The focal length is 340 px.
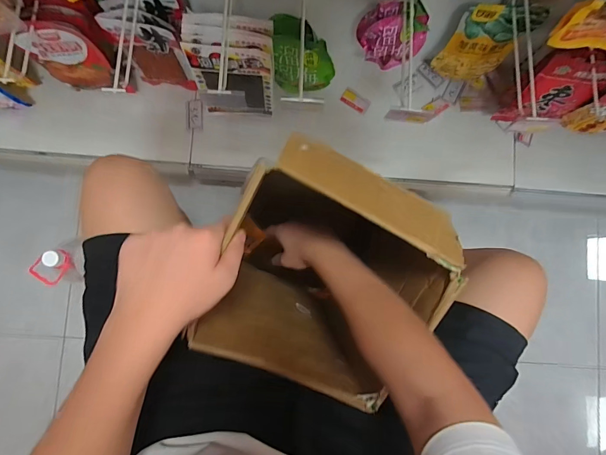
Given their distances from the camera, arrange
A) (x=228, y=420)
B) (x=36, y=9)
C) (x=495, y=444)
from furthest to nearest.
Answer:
(x=36, y=9), (x=228, y=420), (x=495, y=444)

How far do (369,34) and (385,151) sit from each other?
1.393 feet

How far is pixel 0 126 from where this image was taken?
0.955 metres

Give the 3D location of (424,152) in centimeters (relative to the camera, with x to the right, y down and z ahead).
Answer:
(38.5, -23.8, 107.7)

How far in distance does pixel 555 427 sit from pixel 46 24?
169.3 cm

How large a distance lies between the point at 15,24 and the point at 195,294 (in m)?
0.670

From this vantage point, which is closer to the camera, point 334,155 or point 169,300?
point 169,300

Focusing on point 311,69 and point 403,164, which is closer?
point 311,69

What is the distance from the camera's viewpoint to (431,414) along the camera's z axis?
297mm

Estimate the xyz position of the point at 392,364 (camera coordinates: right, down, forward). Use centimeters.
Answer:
(9.0, 13.7, 33.2)

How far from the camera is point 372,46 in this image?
761 millimetres

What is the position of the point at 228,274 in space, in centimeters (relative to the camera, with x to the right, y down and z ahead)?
(-7.1, 4.5, 32.0)

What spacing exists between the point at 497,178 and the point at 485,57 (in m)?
0.346

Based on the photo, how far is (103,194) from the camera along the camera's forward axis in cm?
44.8

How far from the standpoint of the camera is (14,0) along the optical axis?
59.9 cm

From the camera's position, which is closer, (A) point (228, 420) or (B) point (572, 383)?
(A) point (228, 420)

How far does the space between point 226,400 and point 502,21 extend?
0.897m

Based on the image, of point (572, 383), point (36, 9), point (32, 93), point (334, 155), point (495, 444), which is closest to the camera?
point (495, 444)

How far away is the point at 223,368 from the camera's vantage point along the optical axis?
0.467 meters

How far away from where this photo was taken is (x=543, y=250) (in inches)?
40.99

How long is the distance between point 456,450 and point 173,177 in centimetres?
87.8

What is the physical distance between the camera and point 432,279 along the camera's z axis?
0.432 metres

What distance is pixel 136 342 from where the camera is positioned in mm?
267
